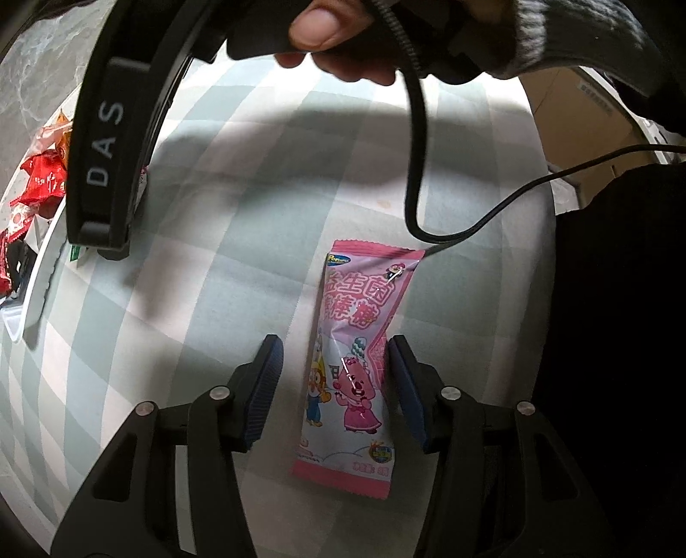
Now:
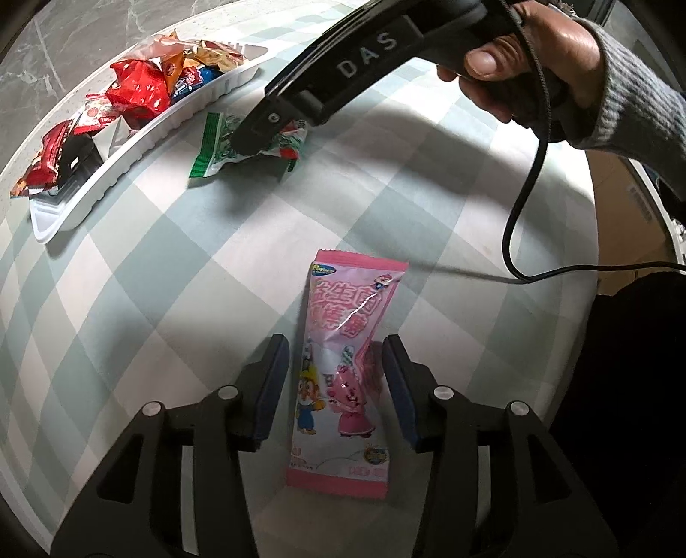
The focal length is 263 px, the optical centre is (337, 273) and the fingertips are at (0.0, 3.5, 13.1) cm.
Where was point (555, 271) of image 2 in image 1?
[500, 206]
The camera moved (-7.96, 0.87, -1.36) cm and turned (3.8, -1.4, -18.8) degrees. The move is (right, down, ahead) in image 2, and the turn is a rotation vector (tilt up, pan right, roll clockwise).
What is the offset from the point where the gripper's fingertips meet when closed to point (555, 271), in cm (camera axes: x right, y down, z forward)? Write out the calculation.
Same point in image 1: (500, 206)
Lens distortion: too large to triangulate
Estimated depth ≈ 17.2 cm
Right of the camera ≈ 19.2 cm
Down from the camera ≈ -0.1 cm
From the fingertips = (right, down, depth) - fingertips = (19.2, -0.1, 17.2) - (0.0, 3.5, 13.1) = (19.2, -3.6, 4.1) cm
Would closing now pinch that exact spot? no
